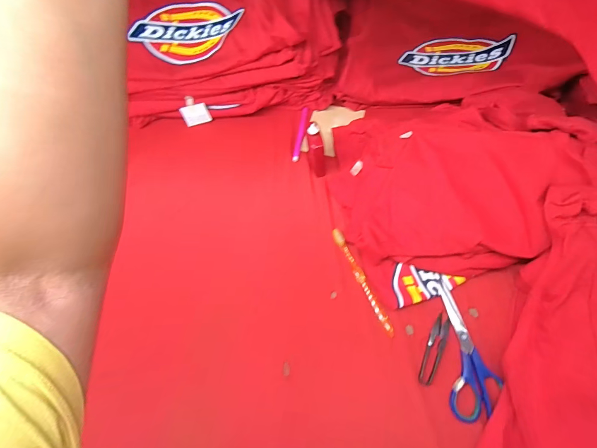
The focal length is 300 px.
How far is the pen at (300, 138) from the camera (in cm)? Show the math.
Edge pixels: (307, 108), (294, 162)
Real span across the view ~ 11.3 cm
Apparent span = sqrt((307 - 294)**2 + (162 - 108)**2) = 56 px
Depth = focal length * real span / apparent span = 300 * 11.3 / 56 = 60.5 cm
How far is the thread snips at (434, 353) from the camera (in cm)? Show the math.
Edge pixels: (445, 313), (423, 385)
Real span across the view ~ 10.6 cm
Apparent span = sqrt((445 - 423)**2 + (385 - 313)**2) = 75 px
Depth = focal length * real span / apparent span = 300 * 10.6 / 75 = 42.4 cm
